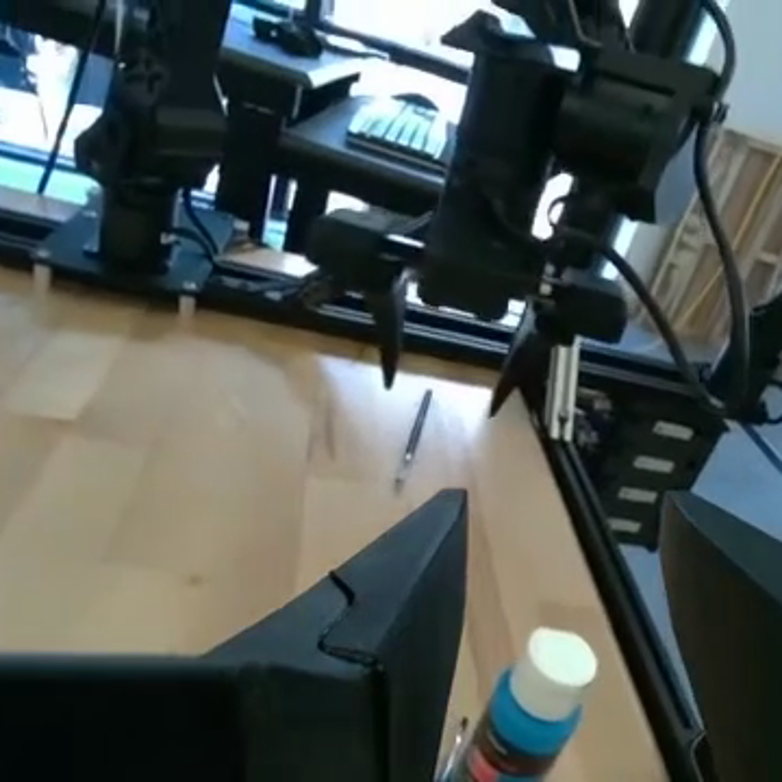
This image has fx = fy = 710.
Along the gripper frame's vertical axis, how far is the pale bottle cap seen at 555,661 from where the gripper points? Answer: down by 5 inches
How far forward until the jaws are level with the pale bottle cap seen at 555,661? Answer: ~4 inches
